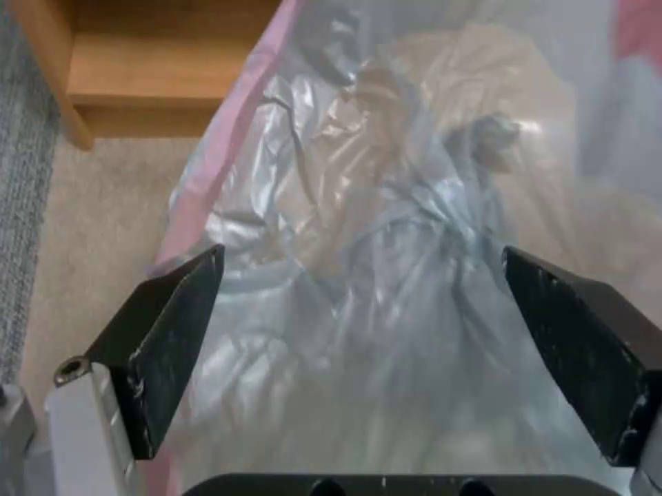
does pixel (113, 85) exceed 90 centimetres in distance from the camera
No.
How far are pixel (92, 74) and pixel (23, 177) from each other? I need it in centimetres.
Approximately 12.4 centimetres.
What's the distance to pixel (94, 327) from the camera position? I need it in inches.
Approximately 13.8 inches.
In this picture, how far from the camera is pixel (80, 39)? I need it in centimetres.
Approximately 39.0 centimetres.
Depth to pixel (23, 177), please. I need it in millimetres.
Approximately 391 millimetres.
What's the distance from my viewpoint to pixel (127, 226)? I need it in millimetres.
Approximately 396 millimetres.
